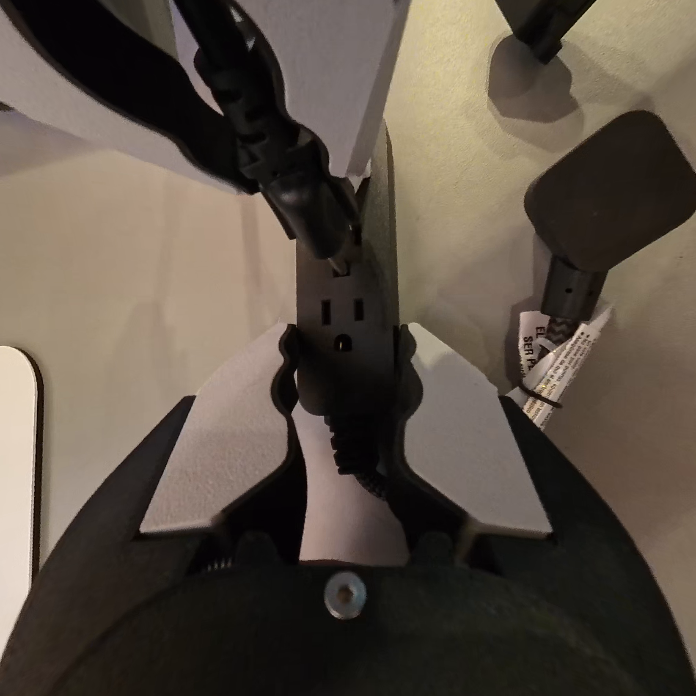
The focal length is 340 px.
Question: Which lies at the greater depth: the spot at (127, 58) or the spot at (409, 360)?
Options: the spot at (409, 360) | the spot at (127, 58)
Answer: the spot at (409, 360)

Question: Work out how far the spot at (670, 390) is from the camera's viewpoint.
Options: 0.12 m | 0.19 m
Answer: 0.12 m

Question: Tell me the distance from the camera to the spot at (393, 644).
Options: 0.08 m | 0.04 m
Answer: 0.04 m

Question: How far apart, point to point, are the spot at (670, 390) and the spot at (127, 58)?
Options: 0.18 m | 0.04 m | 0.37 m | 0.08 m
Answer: 0.18 m

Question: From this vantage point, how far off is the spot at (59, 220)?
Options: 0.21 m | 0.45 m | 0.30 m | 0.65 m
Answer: 0.21 m

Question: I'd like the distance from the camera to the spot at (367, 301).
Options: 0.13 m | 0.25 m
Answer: 0.13 m

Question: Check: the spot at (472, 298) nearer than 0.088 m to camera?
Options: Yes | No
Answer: No

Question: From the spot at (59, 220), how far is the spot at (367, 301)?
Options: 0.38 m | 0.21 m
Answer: 0.21 m

